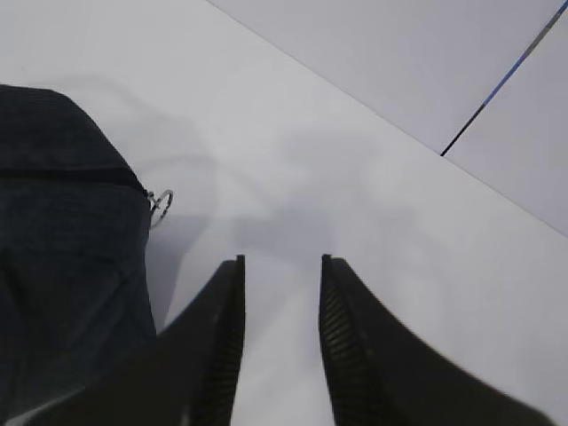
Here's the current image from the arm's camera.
So is the zip slider left of the fingers, or right of them?
Answer:
left
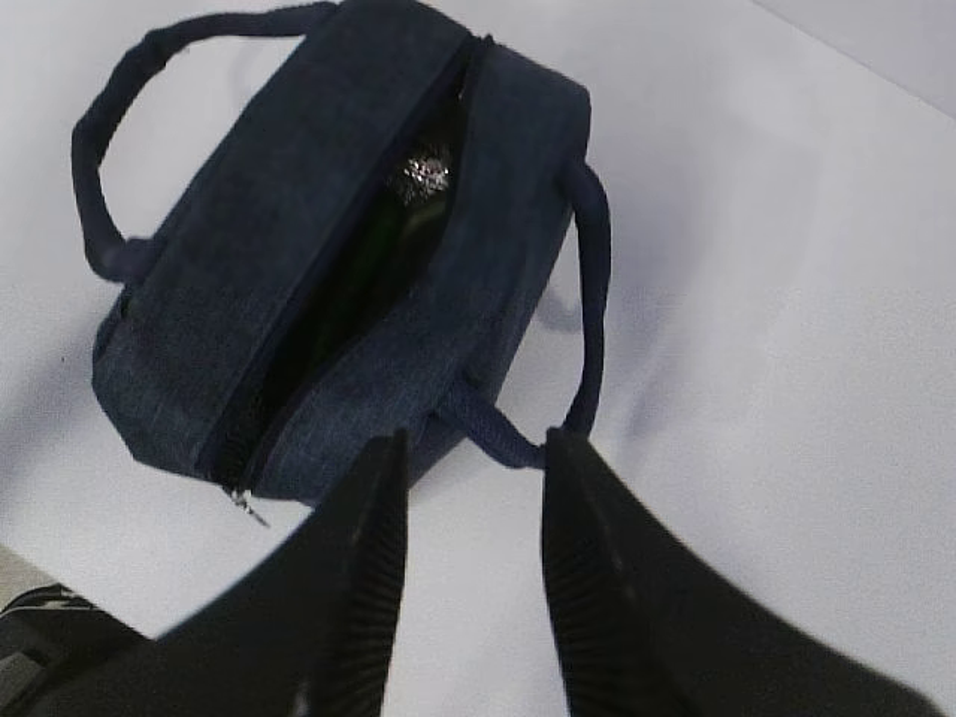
So is the strap handle at pixel (x=121, y=260) left of the fingers, or right of them?
Answer:
left
